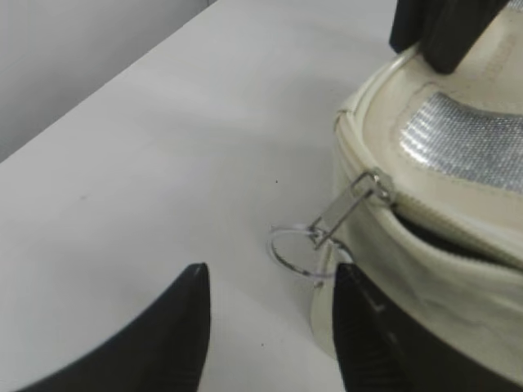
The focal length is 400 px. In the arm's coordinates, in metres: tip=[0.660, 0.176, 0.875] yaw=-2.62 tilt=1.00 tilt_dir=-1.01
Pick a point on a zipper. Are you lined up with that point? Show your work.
Zipper: at (377, 188)
Going straight down, the gripper lands at: (281, 377)
Error right in the picture ≈ 0.032 m
Error up in the picture ≈ 0.023 m
Picture right, in the arm's axes = (cos(yaw), sin(yaw)) = (cos(-2.62), sin(-2.62)) = (-0.867, -0.498)
Picture up, in the arm's axes = (-sin(yaw), cos(yaw)) = (0.498, -0.867)
Move = error right × picture right + error up × picture up = 0.032 × (-0.867, -0.498) + 0.023 × (0.498, -0.867) = (-0.016, -0.036) m
Goal = tip + move = (0.660, 0.176) + (-0.016, -0.036) = (0.644, 0.140) m
Length of the move = √((-0.016)² + (-0.036)²) = 0.039 m
Lined up (within 0.02 m)? 0.039 ≥ 0.02, so no
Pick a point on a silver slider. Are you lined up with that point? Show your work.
Silver slider: at (348, 211)
Going straight down, the gripper lands at: (281, 377)
Error right in the picture ≈ 0.026 m
Error up in the picture ≈ 0.027 m
Picture right, in the arm's axes = (cos(yaw), sin(yaw)) = (cos(-2.62), sin(-2.62)) = (-0.867, -0.498)
Picture up, in the arm's axes = (-sin(yaw), cos(yaw)) = (0.498, -0.867)
Move = error right × picture right + error up × picture up = 0.026 × (-0.867, -0.498) + 0.027 × (0.498, -0.867) = (-0.009, -0.036) m
Goal = tip + move = (0.660, 0.176) + (-0.009, -0.036) = (0.651, 0.140) m
Length of the move = √((-0.009)² + (-0.036)²) = 0.037 m
Lined up (within 0.02 m)? 0.037 ≥ 0.02, so no
